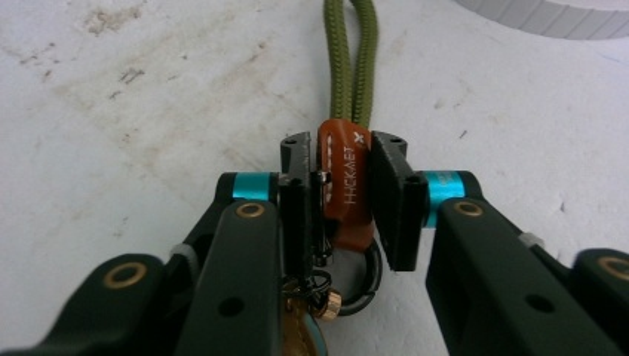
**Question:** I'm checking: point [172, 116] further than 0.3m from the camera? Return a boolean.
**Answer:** false

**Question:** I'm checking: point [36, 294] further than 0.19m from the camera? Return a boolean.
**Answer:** false

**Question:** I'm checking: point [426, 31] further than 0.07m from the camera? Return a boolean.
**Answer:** true

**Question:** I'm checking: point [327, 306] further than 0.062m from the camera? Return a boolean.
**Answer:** true

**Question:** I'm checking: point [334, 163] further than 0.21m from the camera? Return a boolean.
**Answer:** false

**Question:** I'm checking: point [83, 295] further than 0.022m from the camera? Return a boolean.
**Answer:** true

